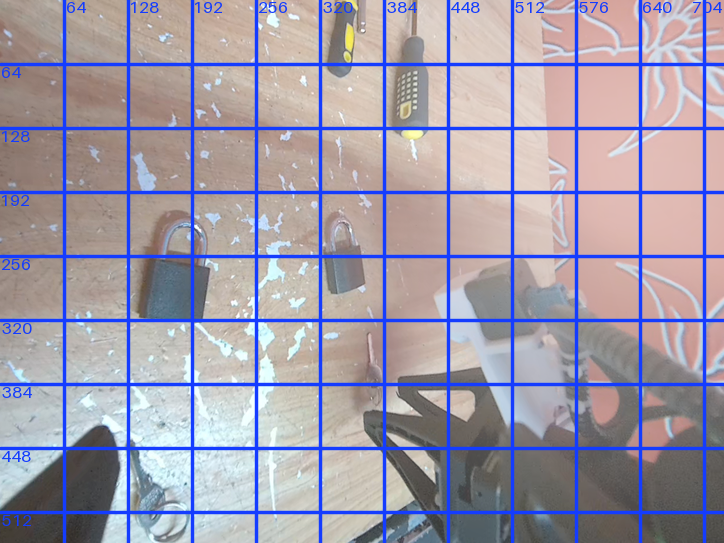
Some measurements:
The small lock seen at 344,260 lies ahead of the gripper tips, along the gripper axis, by 18.4 centimeters.
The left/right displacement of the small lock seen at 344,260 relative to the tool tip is 3.1 centimeters to the right.
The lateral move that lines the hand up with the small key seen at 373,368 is 5.7 centimeters to the right.
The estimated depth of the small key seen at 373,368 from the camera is 31.7 centimeters.
